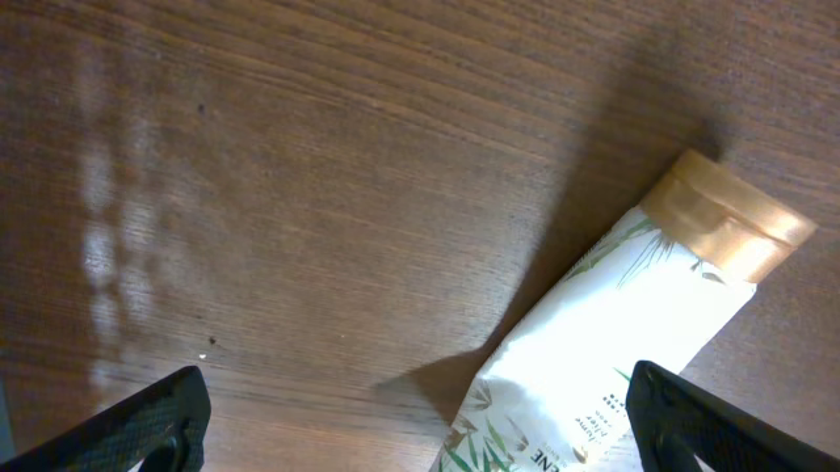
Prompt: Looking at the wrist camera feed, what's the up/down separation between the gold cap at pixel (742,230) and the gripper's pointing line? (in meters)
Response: Up: 0.015m.

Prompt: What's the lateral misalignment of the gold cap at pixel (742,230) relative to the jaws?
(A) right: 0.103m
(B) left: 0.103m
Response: (A)

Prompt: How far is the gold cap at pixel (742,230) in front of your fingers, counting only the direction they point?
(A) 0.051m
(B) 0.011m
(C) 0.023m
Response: (A)

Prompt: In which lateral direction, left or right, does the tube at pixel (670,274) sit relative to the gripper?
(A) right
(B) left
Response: (A)

